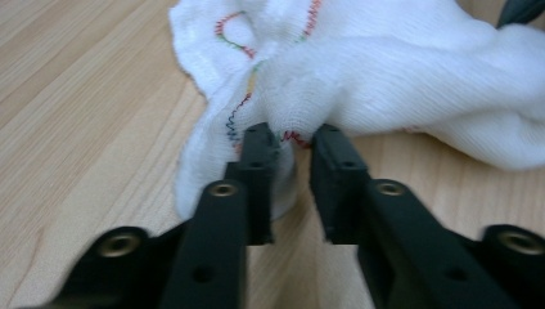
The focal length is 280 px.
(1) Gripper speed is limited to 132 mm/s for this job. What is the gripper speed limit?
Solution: 132 mm/s
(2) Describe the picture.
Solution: A black two-fingered gripper is at a white cloth with colourful stitching, on a light wooden surface.
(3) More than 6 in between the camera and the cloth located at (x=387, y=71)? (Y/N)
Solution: N
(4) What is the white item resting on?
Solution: The white cloth is on a light wood-grain surface.
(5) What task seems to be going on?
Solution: Gripping or handling a cloth
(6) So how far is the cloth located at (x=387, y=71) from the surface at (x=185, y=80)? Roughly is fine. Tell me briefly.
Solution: Roughly 4 in.
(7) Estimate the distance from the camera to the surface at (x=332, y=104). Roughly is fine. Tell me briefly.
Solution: About 4 in.
